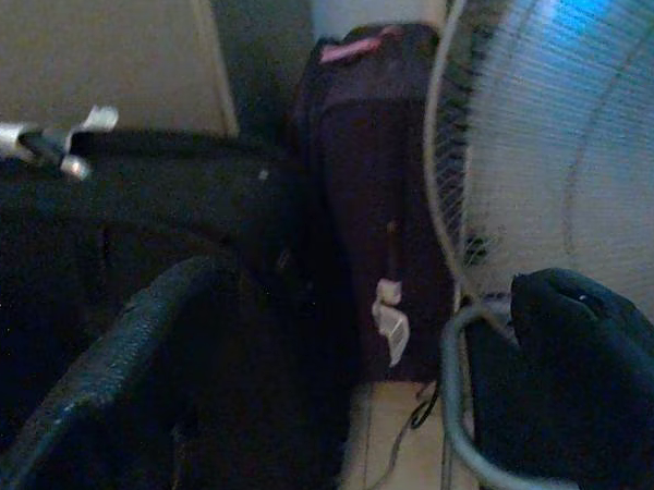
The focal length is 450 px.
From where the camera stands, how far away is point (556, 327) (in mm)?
83

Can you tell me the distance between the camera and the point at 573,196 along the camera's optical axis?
293mm

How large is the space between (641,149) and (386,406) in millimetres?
687

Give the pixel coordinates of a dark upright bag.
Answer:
[365,185]

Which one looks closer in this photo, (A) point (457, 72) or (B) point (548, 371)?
(B) point (548, 371)

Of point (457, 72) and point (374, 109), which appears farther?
point (374, 109)

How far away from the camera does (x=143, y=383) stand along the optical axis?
66mm

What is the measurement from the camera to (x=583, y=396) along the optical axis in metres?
0.075

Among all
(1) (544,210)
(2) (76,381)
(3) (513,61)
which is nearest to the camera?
(2) (76,381)

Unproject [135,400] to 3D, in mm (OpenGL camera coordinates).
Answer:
(-27, -22, -64)

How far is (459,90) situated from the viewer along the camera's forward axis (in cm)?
29.2

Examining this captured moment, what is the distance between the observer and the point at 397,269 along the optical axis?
68.1 cm

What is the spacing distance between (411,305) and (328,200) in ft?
0.776

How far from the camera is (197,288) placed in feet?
0.272

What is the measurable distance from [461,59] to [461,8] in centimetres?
3.1

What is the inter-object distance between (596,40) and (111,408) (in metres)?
0.290

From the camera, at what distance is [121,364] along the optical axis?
0.065 meters

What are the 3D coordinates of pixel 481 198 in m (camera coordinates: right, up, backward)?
(0.113, 0.034, -0.326)
